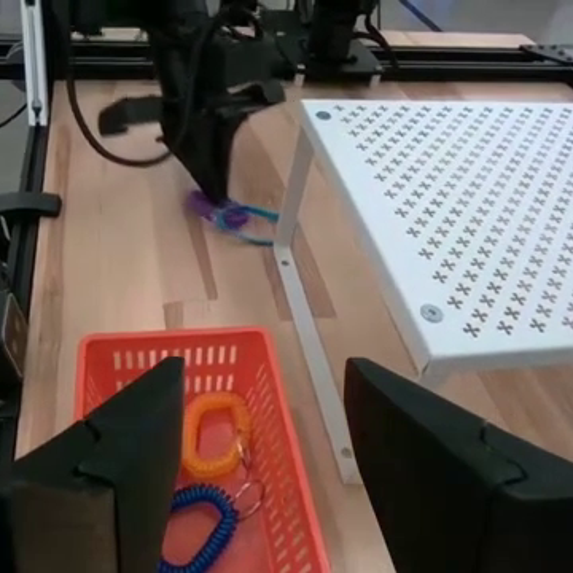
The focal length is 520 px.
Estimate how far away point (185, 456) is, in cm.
30.1
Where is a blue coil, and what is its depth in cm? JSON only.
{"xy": [196, 494], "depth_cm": 28.9}
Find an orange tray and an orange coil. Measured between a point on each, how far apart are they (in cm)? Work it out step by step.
Orange tray: at (228, 355), depth ≈ 32.0 cm
Orange coil: at (218, 467), depth ≈ 29.9 cm
Gap across the image ≈ 6.2 cm
Depth gap = 32.0 - 29.9 = 2.1 cm
Total distance = √(gap across the image² + depth gap²) = √(6.2² + 2.1²) = 6.5 cm
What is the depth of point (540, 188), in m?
0.302
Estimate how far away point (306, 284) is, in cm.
42.6
